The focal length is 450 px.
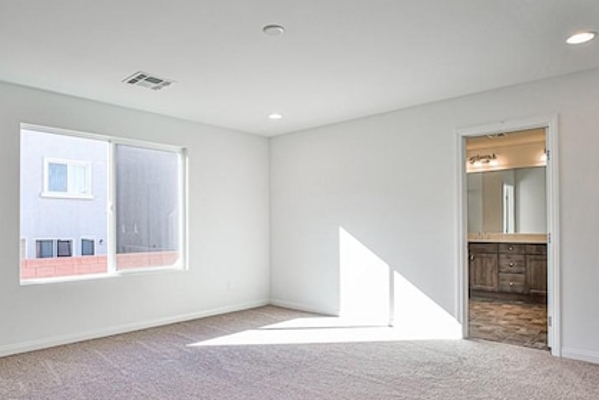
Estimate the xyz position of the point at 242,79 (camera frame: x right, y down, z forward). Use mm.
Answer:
(-510, -1065, 4068)

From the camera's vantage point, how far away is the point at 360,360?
387cm

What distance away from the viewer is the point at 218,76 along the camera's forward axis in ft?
13.1

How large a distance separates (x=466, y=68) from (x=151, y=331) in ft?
13.4

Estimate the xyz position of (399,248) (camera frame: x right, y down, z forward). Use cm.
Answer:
(114, 57, 518)

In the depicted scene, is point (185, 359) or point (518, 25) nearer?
point (518, 25)

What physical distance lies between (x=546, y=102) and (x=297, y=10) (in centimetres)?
268

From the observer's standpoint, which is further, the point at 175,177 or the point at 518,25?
the point at 175,177

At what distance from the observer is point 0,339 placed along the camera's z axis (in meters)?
3.94

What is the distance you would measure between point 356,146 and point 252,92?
67.2 inches

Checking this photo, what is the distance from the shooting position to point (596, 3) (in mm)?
2837

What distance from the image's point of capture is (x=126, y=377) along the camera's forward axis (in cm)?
341

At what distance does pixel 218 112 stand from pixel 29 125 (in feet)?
6.32

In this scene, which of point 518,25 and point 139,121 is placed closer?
point 518,25

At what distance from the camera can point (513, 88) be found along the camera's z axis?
4.43 meters

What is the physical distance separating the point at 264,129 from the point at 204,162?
37.9 inches

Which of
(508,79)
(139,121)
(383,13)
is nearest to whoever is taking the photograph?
(383,13)

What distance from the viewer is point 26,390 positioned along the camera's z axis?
10.2ft

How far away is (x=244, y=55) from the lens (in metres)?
3.51

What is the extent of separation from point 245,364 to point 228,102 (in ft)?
8.75

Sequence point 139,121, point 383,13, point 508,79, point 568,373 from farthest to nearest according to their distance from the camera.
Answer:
point 139,121 → point 508,79 → point 568,373 → point 383,13

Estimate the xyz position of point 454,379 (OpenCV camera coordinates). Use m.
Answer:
(1.19, 1.38, 3.42)

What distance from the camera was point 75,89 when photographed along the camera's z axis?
4347 millimetres
